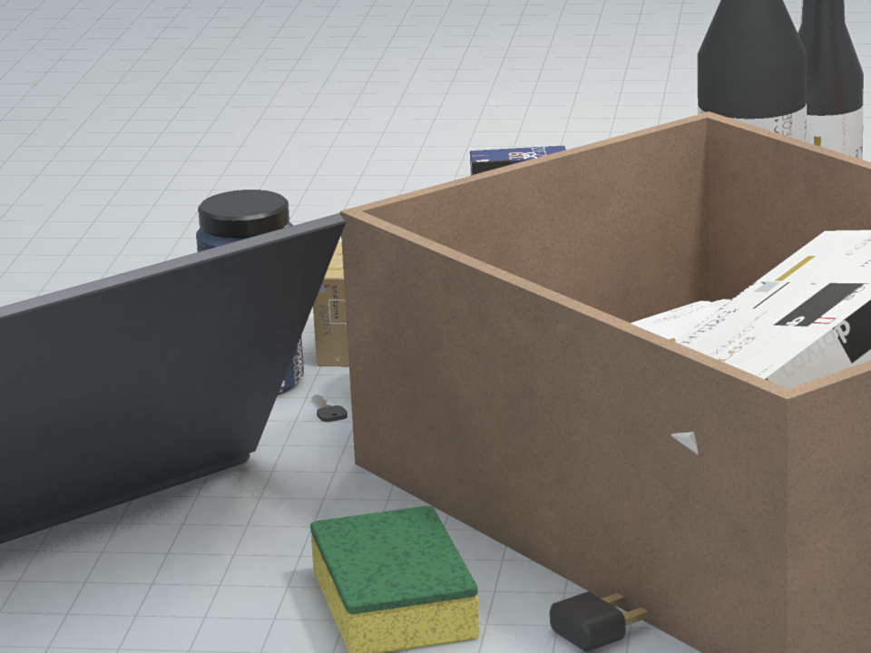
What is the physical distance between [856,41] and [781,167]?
87.4 cm

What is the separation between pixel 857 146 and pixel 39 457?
72.1 cm

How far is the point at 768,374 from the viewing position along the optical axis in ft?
4.727

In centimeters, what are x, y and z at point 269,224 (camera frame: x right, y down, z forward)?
(-11.0, -6.7, 178.5)

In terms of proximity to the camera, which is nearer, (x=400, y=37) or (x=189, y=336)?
(x=189, y=336)

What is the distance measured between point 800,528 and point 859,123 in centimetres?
67.8

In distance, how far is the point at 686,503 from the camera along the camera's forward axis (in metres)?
1.442

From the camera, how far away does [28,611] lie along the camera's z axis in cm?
154.6

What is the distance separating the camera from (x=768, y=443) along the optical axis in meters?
1.373

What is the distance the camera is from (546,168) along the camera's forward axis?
1734 mm

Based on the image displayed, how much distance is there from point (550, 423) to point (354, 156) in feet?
2.729

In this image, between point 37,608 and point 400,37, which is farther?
point 400,37

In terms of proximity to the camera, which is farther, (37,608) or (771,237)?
(771,237)

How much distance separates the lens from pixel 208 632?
1.512 meters

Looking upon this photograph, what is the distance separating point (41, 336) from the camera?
58.39 inches

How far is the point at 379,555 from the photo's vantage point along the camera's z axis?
151.9 centimetres

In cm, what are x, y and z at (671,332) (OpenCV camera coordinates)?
(14.7, 0.4, 168.5)

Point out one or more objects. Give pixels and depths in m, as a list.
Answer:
- charger (592, 619): 1.466 m
- sponge (394, 580): 1.489 m
